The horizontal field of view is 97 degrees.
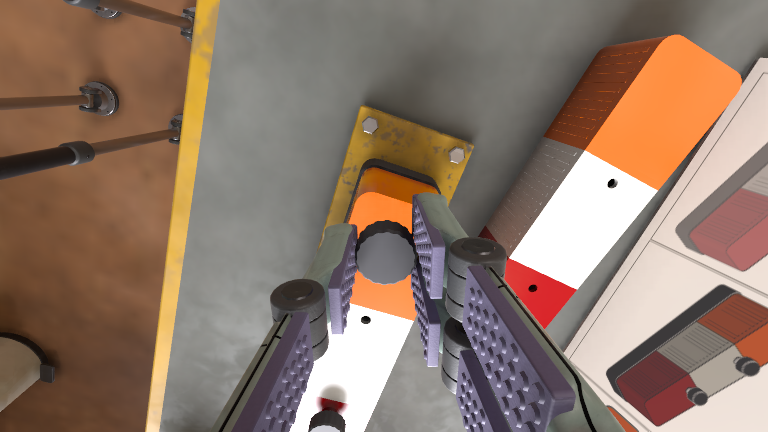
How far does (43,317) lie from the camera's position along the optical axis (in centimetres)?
131.1

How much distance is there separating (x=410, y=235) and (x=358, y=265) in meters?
0.024

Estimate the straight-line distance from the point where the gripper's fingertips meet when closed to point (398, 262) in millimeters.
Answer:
7

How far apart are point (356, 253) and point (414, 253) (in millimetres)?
23

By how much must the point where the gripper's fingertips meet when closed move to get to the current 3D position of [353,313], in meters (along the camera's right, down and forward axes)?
(-0.020, 0.043, 0.083)

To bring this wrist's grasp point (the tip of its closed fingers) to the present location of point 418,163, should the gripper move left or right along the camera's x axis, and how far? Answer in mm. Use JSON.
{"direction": "right", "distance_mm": 26}

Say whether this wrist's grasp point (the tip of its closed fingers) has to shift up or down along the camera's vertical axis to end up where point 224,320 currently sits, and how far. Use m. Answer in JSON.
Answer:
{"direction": "down", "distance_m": 0.081}

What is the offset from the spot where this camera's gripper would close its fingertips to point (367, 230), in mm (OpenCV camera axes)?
(-7, -12, 4)

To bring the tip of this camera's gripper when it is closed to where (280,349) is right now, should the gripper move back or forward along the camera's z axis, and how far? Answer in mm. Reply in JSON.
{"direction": "back", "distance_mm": 54}

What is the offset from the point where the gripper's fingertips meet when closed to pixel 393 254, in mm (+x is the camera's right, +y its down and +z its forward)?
(3, -3, 3)

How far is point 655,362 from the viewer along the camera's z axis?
10.66 inches

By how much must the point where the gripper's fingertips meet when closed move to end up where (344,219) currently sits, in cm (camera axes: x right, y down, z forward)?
(-3.2, -1.5, 14.1)

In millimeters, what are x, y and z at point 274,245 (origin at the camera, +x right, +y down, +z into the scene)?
(-95, 25, 293)

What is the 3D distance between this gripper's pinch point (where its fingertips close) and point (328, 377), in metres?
0.143

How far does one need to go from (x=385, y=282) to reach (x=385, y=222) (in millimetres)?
24

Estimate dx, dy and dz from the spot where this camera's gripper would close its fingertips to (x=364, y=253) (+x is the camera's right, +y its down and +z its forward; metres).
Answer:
(-0.008, -0.003, 0.003)

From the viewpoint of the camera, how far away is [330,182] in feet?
0.894

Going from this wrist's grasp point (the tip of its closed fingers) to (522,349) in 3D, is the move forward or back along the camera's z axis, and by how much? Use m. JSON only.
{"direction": "back", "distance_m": 0.073}

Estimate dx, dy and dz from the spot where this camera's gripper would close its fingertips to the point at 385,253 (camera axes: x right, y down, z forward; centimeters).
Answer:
(0.0, -0.3, 0.3)

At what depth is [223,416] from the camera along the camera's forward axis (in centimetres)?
6.4
